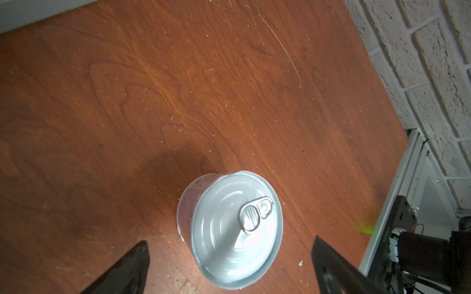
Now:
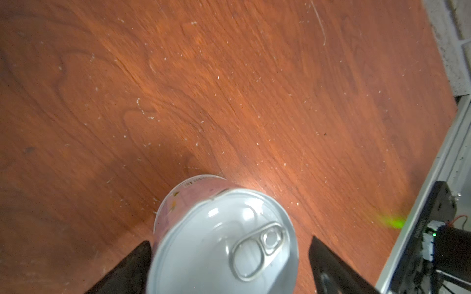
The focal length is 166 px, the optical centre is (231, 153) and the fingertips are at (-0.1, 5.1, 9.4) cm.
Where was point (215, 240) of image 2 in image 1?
[229, 203]
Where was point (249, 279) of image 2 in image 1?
[250, 233]
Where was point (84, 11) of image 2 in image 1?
[143, 60]
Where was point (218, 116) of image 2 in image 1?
[225, 132]
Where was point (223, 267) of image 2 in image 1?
[233, 223]
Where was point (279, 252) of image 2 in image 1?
[270, 218]
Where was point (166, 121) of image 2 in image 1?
[189, 133]
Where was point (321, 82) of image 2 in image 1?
[299, 112]
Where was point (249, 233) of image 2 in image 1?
[250, 201]
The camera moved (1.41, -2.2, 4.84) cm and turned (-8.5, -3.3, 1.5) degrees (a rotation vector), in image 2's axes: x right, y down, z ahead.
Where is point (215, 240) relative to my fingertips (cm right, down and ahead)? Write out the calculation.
In image 1: (229, 203)
Lens distortion: small
With the camera's turn undone = (229, 203) rotated by (8.5, 3.3, -1.5) degrees = (239, 177)
Parallax in y = 177 - 240 = -63 px
Pixels from centre = 177 - 153 = 24 px
Depth = (focal length · move down - pixels from centre · move ahead) / parallax = (166 · (-2.2) - 24 · 4.84) / (-63) = (-365.2 - 116.16) / (-63) = -481.36 / (-63) = 7.6 cm
Right of the camera ≈ -0.7 cm
Down from the camera ≈ 3.8 cm
From the fingertips = (right, down, depth) - fingertips = (-0.7, 3.8, 7.6) - (-0.1, 5.1, 9.4) = (-0.6, -1.3, -1.8) cm
Between the fingers? no
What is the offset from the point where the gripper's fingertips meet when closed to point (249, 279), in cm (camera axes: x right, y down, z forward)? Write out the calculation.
In image 1: (250, 233)
Lens distortion: small
With the camera's turn undone = (250, 233) rotated by (8.5, 3.3, -1.5) degrees = (260, 204)
Parallax in y = 204 - 279 = -75 px
Pixels from centre = 204 - 153 = 51 px
Depth = (focal length · move down - pixels from centre · move ahead) / parallax = (166 · (-2.2) - 51 · 4.84) / (-75) = (-365.2 - 246.84) / (-75) = -612.04 / (-75) = 8.2 cm
Right of the camera ≈ 0.9 cm
Down from the camera ≈ 5.8 cm
From the fingertips = (right, down, depth) - fingertips = (0.9, 5.8, 8.2) - (-0.1, 5.1, 9.4) = (1.0, 0.7, -1.2) cm
Between the fingers? yes
